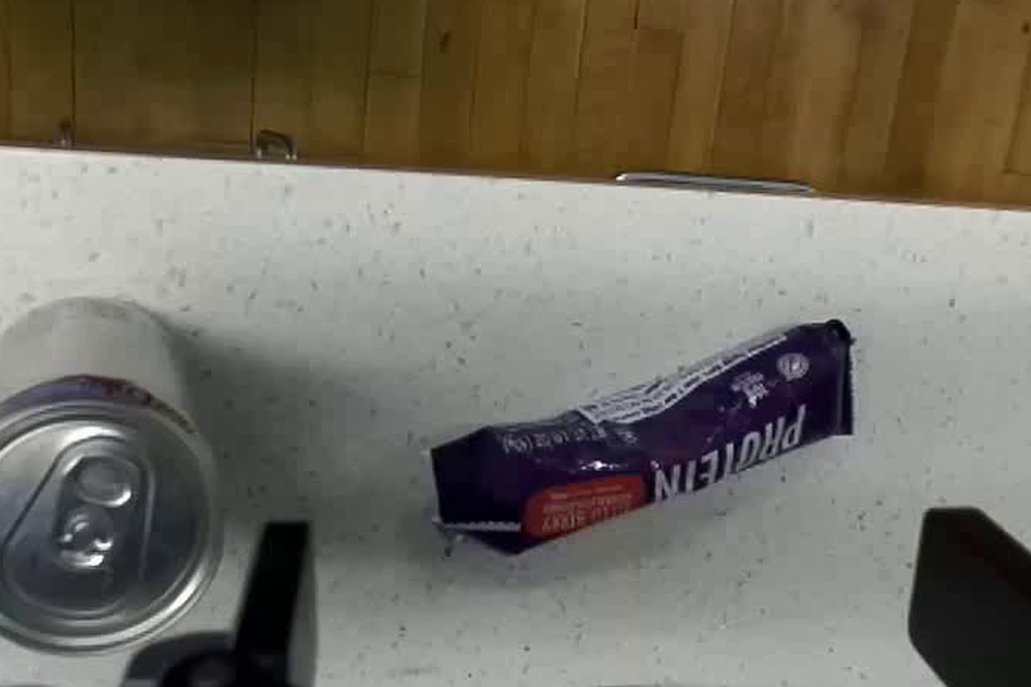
<question>Longest visible extent of the purple bar?</question>
<answer>Roughly 0.140 m at its longest.</answer>
<question>how far is the purple bar seen at column 648, row 443 from the silver can seen at column 81, row 488 in real life</question>
<answer>Just about 0.185 m.</answer>
<question>Camera distance of the purple bar?</question>
<answer>It's 0.342 m away.</answer>
<question>What's the distance from my viewpoint to the silver can?</question>
<answer>Somewhere near 0.218 m.</answer>
